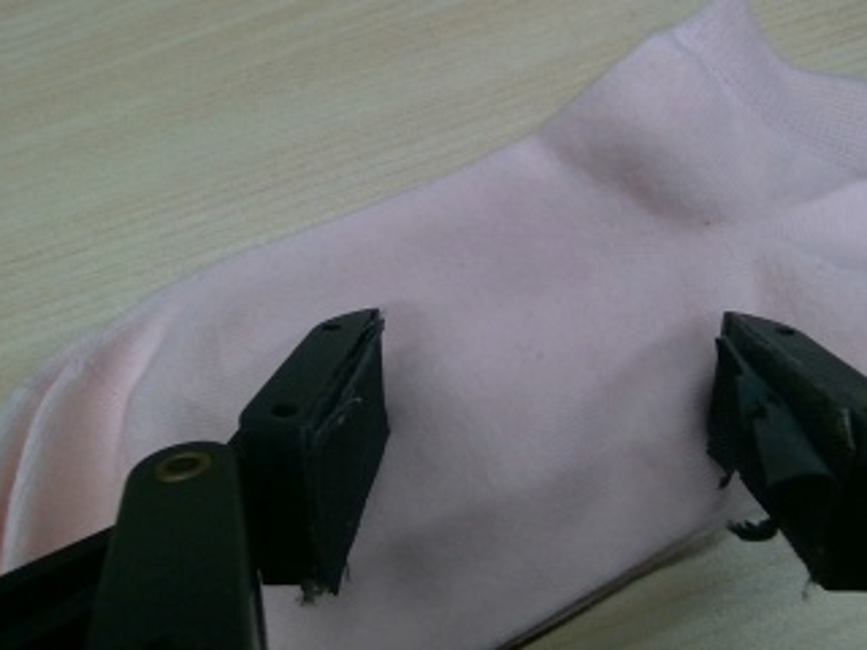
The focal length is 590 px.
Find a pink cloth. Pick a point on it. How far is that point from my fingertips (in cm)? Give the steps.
Where the fingertips would meet: at (548, 364), depth ≈ 11.4 cm
Pink cloth: at (741, 182), depth ≈ 11.2 cm
Ahead = object depth - fingertip depth = 11.2 - 11.4 = -0.2 cm
Right of the fingertips ≈ 3.7 cm
Down from the fingertips ≈ -3.5 cm
Distance = sqrt(ahead^2 + right^2 + down^2) = sqrt((-0.2)^2 + 3.7^2 + (-3.5)^2) = 5.1 cm
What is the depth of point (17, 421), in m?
0.108
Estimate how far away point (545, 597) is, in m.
0.090
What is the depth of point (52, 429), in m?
0.104
